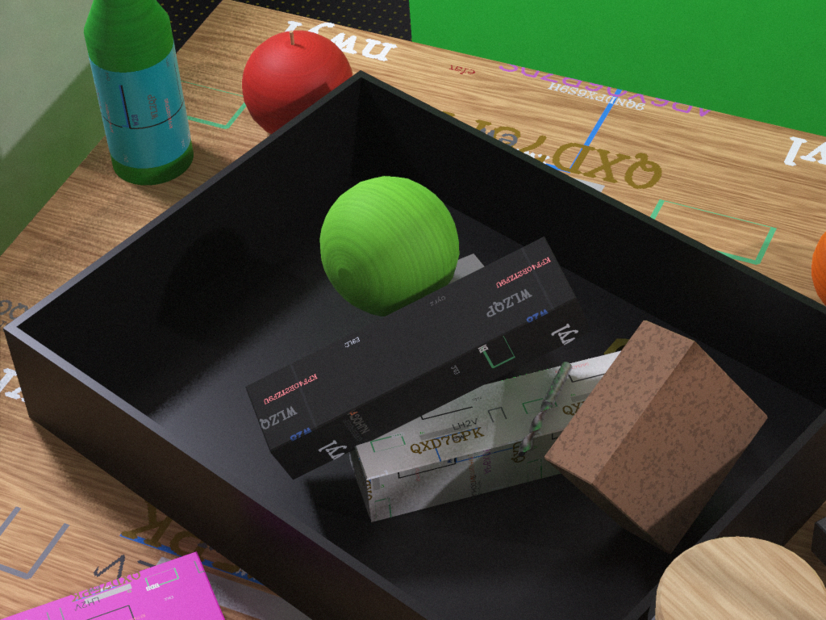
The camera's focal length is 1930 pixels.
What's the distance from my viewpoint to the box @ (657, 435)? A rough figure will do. Looking through the camera, the box @ (657, 435) is about 1001 millimetres away.
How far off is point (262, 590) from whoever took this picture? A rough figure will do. The estimated depth of point (262, 590) from the camera is 1049 millimetres.
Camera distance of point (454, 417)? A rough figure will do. Measured from the camera, point (454, 417) is 1077 millimetres away.
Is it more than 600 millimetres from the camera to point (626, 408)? Yes
